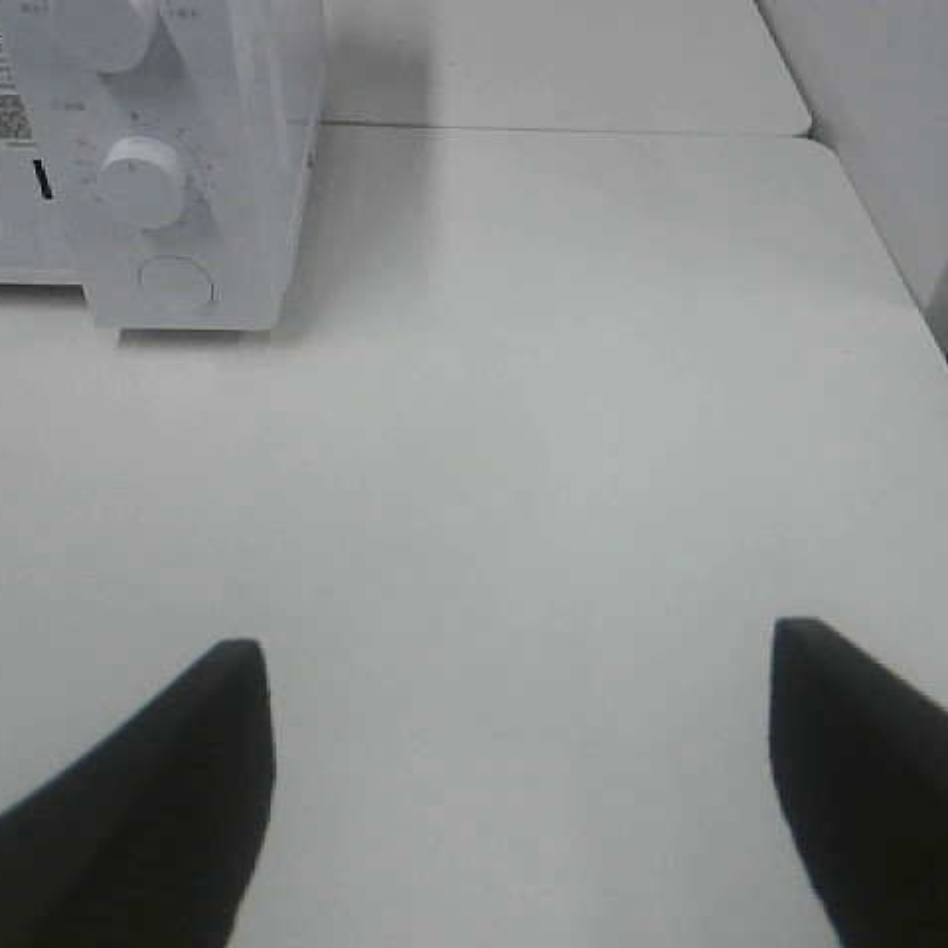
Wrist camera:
(1) How far must the arm move sideways so the gripper is aligned with the microwave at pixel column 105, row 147? I need it in millimeters. Roughly is fine.
Solution: 167 millimeters to the left
(2) As viewed from the wrist camera, by how much is the microwave above or below the gripper's line? I need it in millimeters. Roughly is fine.
Solution: 36 millimeters up
(3) Sideways distance, fingertips to the round button at pixel column 176, row 285? I need it in millimeters. Roughly is fine.
Solution: 155 millimeters to the left
(4) Forward gap along the gripper's pointing direction between gripper tips and the round button at pixel column 176, row 285? I need it in millimeters. Roughly is fine.
Solution: 386 millimeters
(5) how far till the fingertips are even with the microwave
I need it in millimeters. Roughly is fine.
Solution: 350 millimeters
